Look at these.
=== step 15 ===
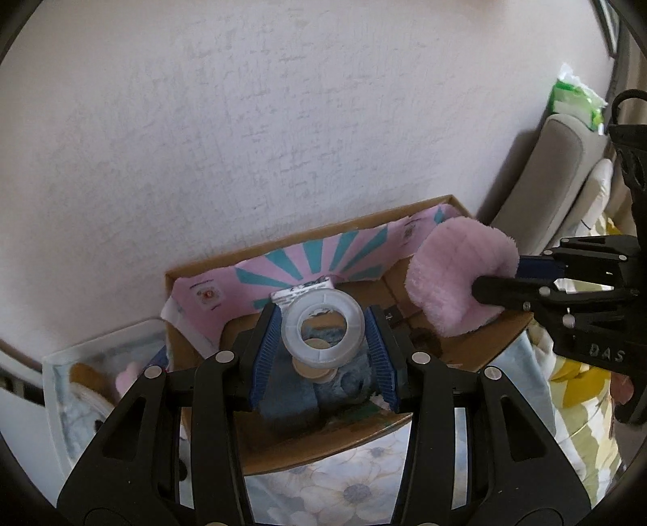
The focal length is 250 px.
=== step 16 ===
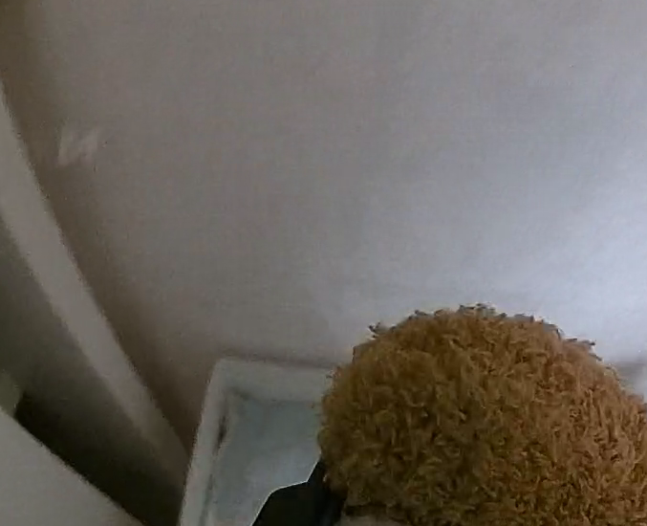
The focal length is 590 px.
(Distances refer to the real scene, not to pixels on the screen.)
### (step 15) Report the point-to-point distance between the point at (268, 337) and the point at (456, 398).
approx. 3.0 inches

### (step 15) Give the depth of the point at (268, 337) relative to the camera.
approx. 3.8 inches

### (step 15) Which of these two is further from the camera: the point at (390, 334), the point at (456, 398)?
the point at (390, 334)

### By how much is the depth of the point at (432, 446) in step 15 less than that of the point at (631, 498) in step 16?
1.3 inches

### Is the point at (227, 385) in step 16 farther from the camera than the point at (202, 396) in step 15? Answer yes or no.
yes

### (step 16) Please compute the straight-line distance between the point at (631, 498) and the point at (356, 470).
approx. 1.8 inches

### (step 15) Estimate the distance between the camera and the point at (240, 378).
approx. 2.9 inches

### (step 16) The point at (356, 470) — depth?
approx. 3.7 inches

